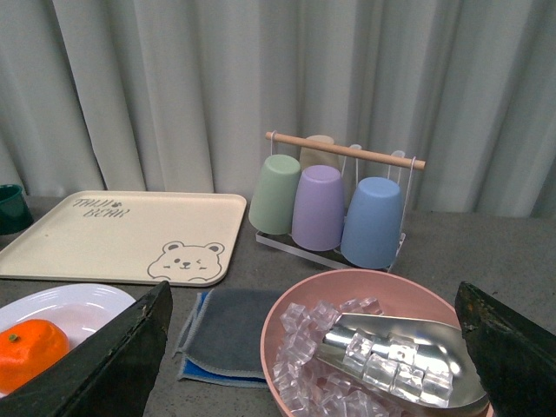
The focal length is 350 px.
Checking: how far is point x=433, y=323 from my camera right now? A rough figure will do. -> The camera is 32 cm from point x=433, y=323.
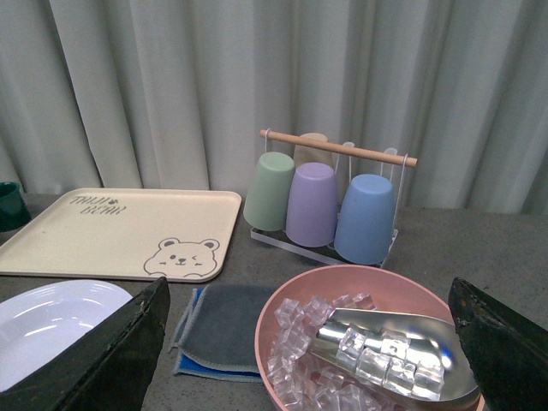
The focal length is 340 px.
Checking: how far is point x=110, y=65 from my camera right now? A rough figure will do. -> The camera is 61 cm from point x=110, y=65.
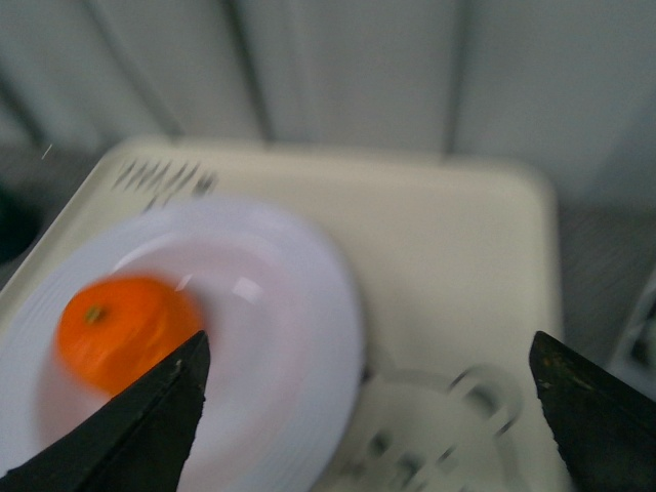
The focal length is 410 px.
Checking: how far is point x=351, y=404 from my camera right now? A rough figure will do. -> The camera is 21 cm from point x=351, y=404.
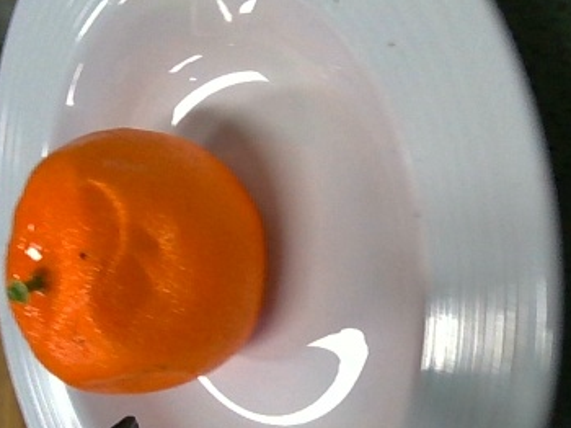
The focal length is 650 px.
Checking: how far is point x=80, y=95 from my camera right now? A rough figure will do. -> The camera is 23 cm from point x=80, y=95.
